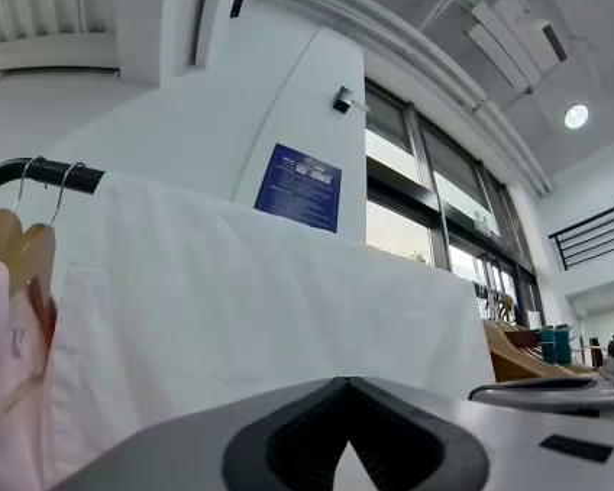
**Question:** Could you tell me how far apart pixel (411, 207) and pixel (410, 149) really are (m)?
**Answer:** 1.03

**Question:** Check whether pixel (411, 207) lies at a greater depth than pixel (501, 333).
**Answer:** Yes

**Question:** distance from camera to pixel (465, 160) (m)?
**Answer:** 3.13

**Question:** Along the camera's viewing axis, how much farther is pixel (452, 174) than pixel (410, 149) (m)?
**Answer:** 0.43

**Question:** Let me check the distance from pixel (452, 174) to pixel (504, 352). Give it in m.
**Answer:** 3.17

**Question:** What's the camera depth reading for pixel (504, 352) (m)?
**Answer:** 0.23

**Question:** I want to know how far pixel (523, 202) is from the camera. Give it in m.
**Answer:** 3.01

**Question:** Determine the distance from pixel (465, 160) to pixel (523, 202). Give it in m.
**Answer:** 1.54

